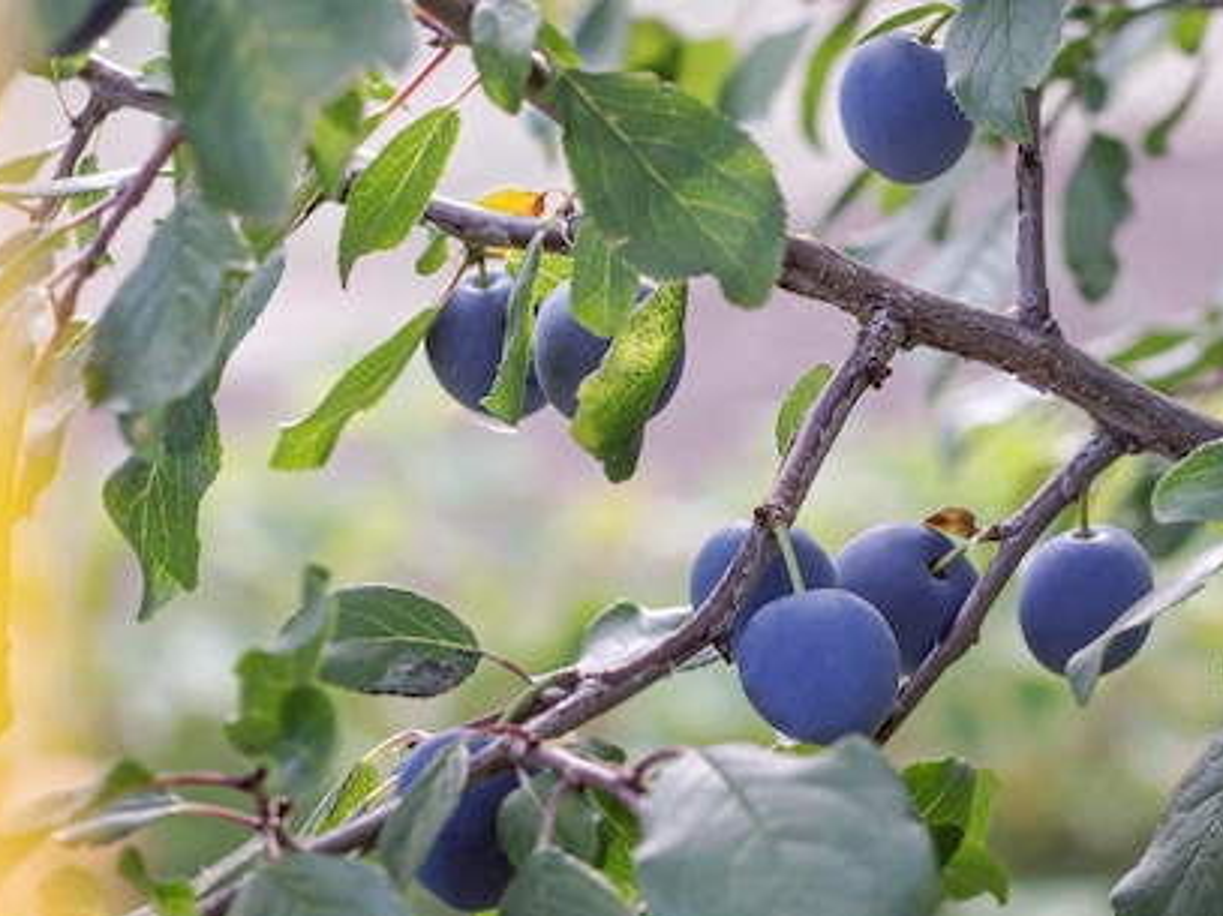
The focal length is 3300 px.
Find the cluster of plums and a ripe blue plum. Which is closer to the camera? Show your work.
Cluster of plums: pixel (899, 614), depth ≈ 60.3 cm
Ripe blue plum: pixel (464, 836), depth ≈ 51.6 cm
Depths: 51.6 < 60.3
Closer to the camera: ripe blue plum
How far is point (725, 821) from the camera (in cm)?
45.8
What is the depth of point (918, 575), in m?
0.604
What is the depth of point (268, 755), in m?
0.467
